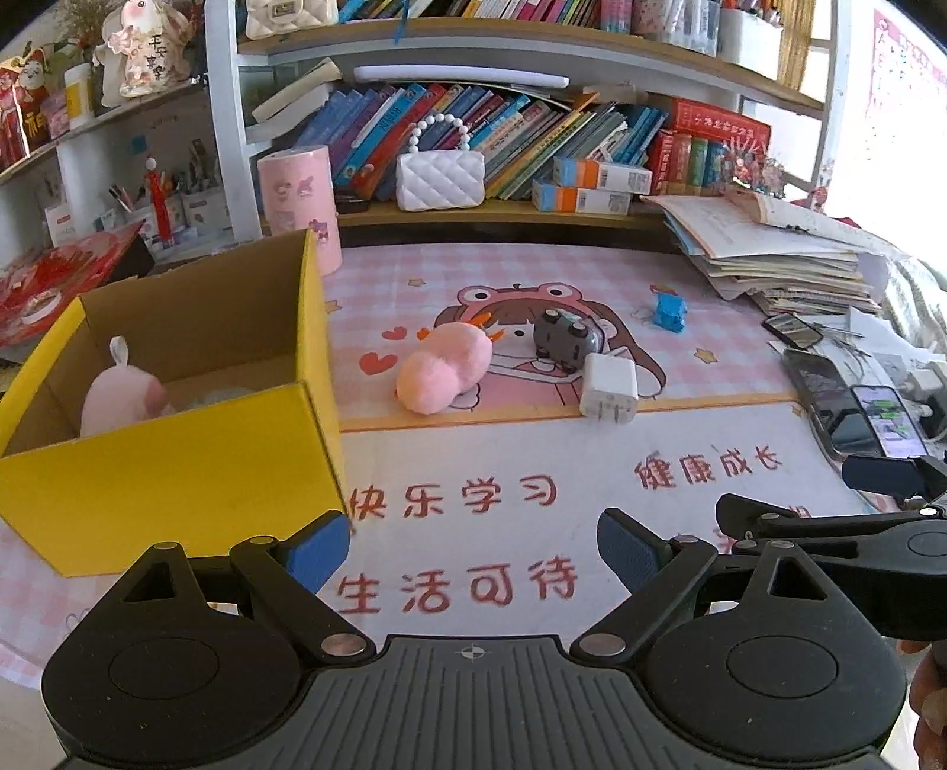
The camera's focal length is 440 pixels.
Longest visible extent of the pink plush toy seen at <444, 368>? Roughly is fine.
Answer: 0.08 m
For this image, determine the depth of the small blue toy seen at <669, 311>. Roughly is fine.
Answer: 0.44 m
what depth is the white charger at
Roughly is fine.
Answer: 0.33 m
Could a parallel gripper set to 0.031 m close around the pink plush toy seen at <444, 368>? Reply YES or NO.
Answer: NO
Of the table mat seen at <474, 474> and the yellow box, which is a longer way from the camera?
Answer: the table mat
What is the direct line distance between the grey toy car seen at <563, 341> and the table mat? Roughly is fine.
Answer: 0.15 m
